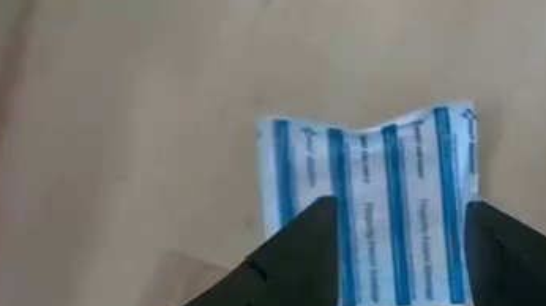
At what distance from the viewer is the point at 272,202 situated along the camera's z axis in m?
0.153

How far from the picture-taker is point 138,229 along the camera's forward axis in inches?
6.39

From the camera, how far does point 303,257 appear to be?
0.077 meters

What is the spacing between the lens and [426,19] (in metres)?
0.143

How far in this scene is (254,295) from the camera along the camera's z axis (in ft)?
0.219

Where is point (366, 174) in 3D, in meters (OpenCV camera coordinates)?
(0.028, 0.006, 0.148)

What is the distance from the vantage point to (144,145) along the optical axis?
0.527 feet

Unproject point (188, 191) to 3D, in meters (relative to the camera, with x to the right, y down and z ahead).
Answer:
(-0.024, 0.011, 0.159)

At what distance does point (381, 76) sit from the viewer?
0.147 m

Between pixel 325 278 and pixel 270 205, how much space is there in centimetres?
7.1

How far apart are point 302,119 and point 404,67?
0.111ft

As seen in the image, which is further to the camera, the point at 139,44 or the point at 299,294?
the point at 139,44

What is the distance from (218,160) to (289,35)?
0.139 ft

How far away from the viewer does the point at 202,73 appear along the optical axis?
6.15 inches

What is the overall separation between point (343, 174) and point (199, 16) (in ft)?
0.207

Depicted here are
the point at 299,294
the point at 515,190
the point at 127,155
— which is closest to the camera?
the point at 299,294

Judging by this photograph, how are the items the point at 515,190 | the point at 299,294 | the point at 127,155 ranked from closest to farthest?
the point at 299,294 → the point at 515,190 → the point at 127,155

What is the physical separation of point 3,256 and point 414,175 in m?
0.126

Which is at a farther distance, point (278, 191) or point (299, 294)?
point (278, 191)

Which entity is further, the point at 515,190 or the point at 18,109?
the point at 18,109

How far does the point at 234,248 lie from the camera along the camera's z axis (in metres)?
0.157

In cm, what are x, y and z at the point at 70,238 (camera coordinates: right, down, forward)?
(-6.0, 2.6, 16.6)

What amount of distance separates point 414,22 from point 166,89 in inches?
2.99
